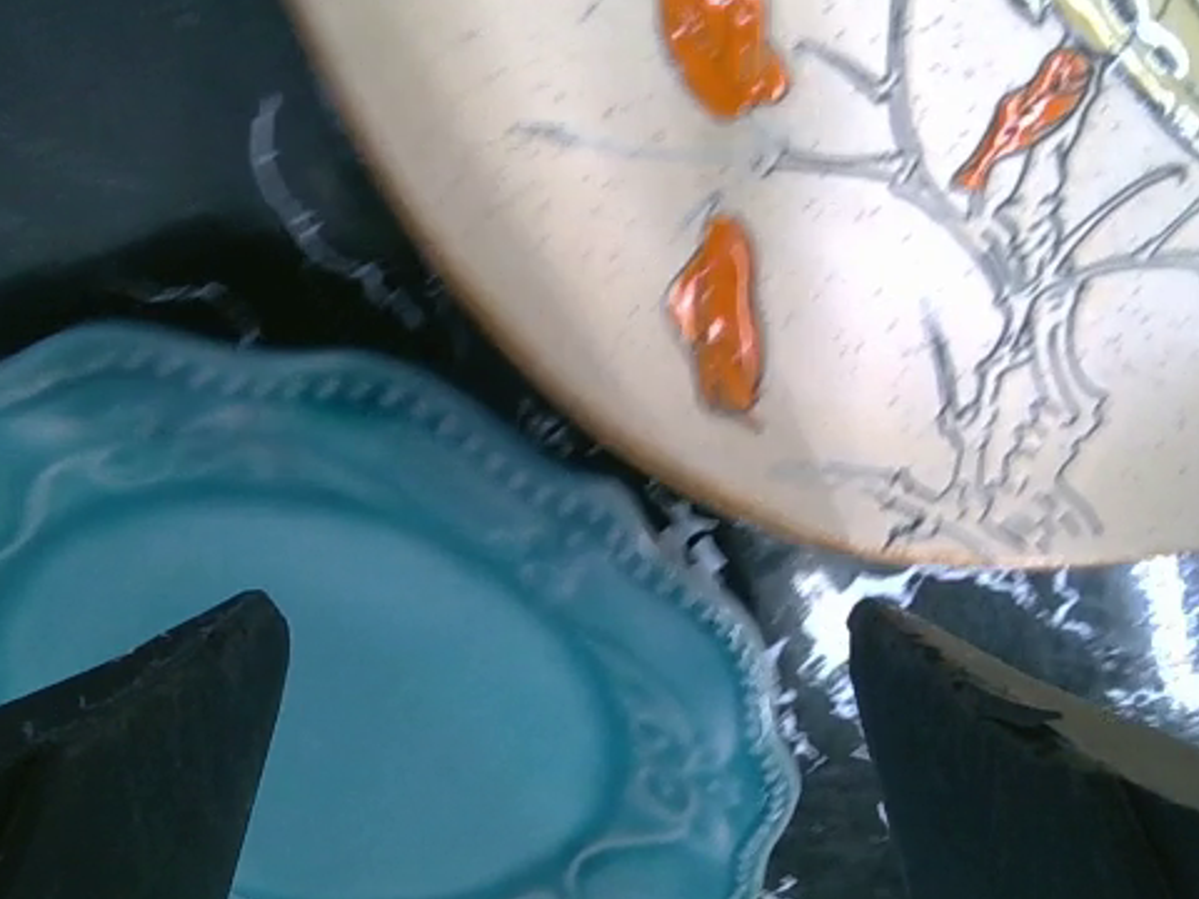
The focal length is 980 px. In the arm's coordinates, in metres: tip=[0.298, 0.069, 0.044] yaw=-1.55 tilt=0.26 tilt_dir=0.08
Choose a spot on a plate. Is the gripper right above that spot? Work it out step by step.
Plate: at (525, 795)
Spot straight below the gripper: (573, 561)
Error right in the picture ~ -0.010 m
Error up in the picture ~ -0.080 m
Picture right, in the arm's axes = (cos(yaw), sin(yaw)) = (cos(-1.55), sin(-1.55)) = (0.021, -1.000)
Picture up, in the arm's axes = (-sin(yaw), cos(yaw)) = (1.000, 0.021)
Move = error right * picture right + error up * picture up = -0.010 * (0.021, -1.000) + (-0.080) * (1.000, 0.021) = (-0.080, 0.008) m
Goal = tip + move = (0.298, 0.069) + (-0.080, 0.008) = (0.218, 0.077) m
Length of the move = sqrt((-0.080)**2 + 0.008**2) = 0.080 m
Lined up (within 0.02 m)? 0.080 >= 0.02, so no
